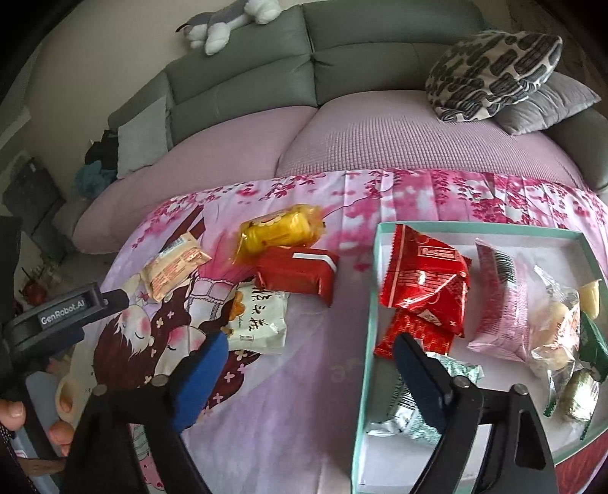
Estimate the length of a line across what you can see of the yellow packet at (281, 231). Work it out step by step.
True span ≈ 9.7 cm
Edge pixels: (237, 244), (323, 220)
Span in pixels = √((323 - 237)² + (244 - 220)²) = 89 px
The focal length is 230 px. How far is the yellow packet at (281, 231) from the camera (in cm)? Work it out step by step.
Depth = focal length · true span / span in pixels = 230 · 9.7 / 89 = 25.1 cm
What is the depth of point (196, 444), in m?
0.155
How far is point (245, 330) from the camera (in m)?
0.198
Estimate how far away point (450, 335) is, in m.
0.153
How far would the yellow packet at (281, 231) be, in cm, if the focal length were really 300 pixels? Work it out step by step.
Depth = focal length · true span / span in pixels = 300 · 9.7 / 89 = 32.7 cm
